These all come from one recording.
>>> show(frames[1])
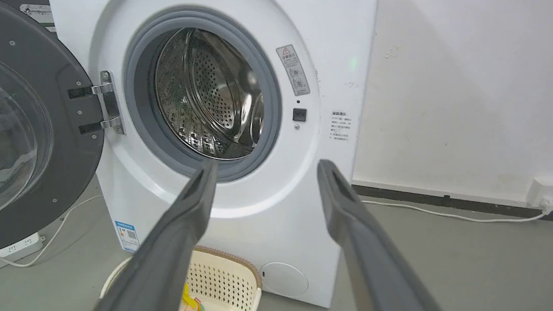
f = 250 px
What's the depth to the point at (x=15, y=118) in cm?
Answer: 34.9 cm
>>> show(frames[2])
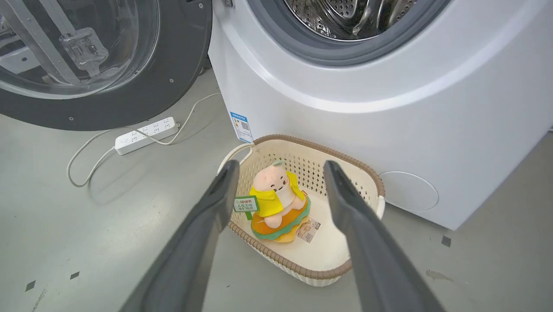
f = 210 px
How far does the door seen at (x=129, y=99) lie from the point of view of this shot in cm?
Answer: 42.0 cm
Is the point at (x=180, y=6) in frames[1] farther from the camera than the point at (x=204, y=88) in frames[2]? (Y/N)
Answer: N
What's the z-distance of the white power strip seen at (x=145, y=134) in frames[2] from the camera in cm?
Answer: 82.2 cm
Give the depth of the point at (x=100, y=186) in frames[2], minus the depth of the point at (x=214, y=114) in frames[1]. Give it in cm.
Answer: -18.8 cm
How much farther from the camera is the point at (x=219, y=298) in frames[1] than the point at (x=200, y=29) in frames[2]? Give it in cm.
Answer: 20.5 cm
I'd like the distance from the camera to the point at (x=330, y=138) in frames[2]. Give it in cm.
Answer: 44.2 cm
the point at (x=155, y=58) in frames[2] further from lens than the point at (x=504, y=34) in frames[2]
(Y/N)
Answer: Y
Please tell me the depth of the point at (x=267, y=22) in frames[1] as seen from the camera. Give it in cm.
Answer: 37.2 cm
